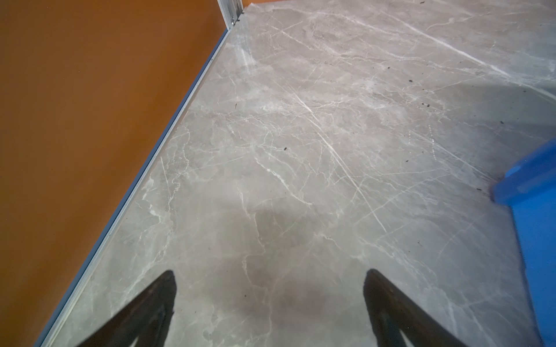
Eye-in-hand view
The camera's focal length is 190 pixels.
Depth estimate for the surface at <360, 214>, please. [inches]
Approx. 7.0 in
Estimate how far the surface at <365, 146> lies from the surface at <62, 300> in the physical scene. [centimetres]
Approx. 39.5 cm
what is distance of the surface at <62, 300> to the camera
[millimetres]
Approx. 235 mm
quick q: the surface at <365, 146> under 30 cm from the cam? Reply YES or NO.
YES
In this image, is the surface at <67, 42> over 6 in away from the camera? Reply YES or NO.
YES
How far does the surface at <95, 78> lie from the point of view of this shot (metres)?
Approx. 0.249 m
